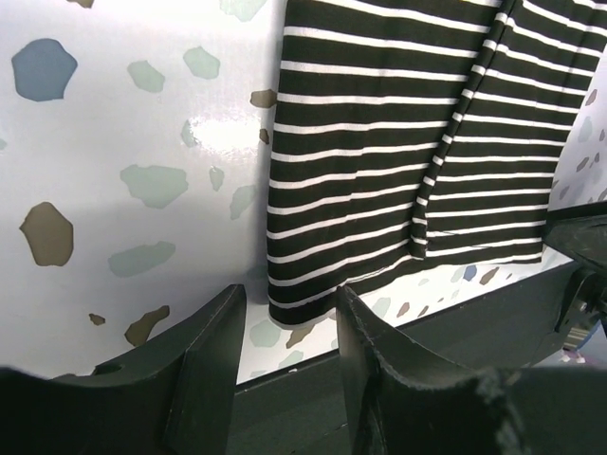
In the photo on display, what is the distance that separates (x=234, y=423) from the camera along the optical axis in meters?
0.182

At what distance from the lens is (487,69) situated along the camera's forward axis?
15.2 cm

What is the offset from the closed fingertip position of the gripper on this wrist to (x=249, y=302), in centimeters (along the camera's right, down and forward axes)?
(-1.7, 0.6, 0.9)

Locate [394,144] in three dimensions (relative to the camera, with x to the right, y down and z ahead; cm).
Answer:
(3.5, -3.5, 15.1)

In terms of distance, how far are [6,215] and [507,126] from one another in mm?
202

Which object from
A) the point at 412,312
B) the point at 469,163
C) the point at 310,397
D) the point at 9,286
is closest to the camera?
the point at 9,286

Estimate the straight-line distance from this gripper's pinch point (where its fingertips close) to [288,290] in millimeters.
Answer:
3

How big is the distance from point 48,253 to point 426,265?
0.561ft

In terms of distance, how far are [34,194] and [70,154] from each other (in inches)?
0.58

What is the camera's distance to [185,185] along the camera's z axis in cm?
12.1

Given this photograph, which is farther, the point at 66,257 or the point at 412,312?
the point at 412,312

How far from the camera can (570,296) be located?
1.127 ft

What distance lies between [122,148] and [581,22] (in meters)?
0.214

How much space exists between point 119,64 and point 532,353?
1.365 ft

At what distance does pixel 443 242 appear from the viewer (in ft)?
0.621

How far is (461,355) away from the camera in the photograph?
28.3 cm

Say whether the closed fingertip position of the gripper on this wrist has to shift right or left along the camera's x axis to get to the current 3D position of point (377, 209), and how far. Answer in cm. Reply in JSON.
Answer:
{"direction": "right", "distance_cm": 3.8}

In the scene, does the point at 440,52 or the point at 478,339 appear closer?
the point at 440,52

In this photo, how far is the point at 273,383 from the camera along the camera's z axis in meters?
0.185

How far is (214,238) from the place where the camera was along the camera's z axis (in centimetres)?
13.5

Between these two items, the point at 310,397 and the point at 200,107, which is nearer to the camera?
the point at 200,107

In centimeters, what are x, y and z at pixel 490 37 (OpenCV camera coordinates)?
(7.3, -7.7, 14.7)

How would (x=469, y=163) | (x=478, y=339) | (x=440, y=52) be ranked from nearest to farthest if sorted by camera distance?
1. (x=440, y=52)
2. (x=469, y=163)
3. (x=478, y=339)

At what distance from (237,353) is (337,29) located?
0.111 meters

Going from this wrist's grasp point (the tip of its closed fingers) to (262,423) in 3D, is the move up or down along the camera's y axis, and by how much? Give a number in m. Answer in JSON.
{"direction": "down", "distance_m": 0.077}

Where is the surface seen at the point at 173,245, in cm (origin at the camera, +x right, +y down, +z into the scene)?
(-4.7, 0.5, 12.8)

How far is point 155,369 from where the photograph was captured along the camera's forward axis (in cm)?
6.8
